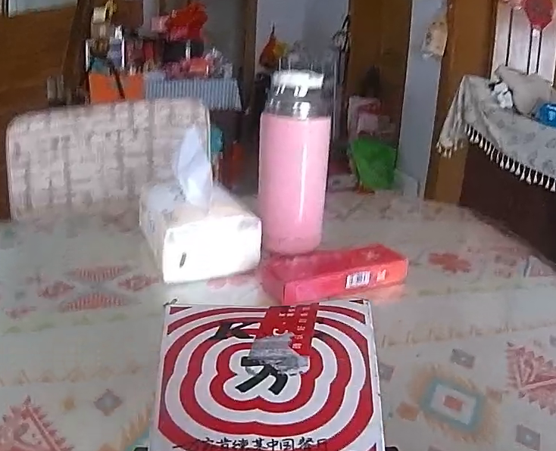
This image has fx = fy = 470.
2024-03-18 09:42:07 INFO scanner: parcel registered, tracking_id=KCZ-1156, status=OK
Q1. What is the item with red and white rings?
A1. A cardboard food box

Q2. Along the viewing direction, how far away is the surface at <285, 334>? Measure in inches. Roughly is fine. Tell me briefly.
A2. Somewhere near 5 inches.

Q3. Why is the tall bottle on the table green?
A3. The tall bottle isn't green; it is pink.

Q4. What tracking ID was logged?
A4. KCZ-1156

Q5. Depth reading at the flat red box at <335, 273>? Measure in inches. Roughly is fine. Tell me briefly.
A5. Somewhere near 16 inches.

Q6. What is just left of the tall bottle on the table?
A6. It is a pack of tissues with one tissue sticking out.

